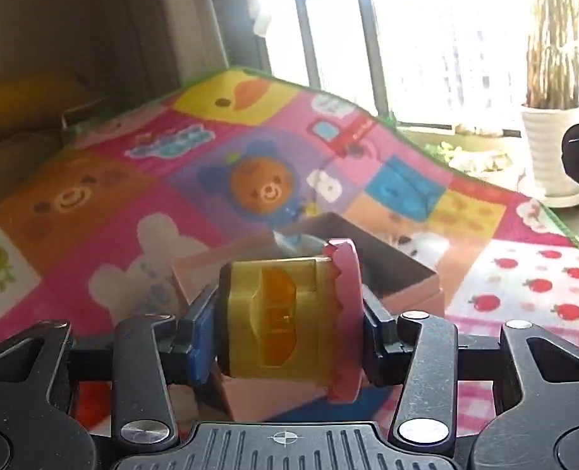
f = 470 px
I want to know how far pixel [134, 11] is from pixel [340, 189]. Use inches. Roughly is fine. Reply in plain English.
Approximately 24 inches.
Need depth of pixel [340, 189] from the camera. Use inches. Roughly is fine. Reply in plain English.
It's roughly 26 inches from the lens.
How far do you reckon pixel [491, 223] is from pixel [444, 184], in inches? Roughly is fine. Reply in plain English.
About 4 inches apart.
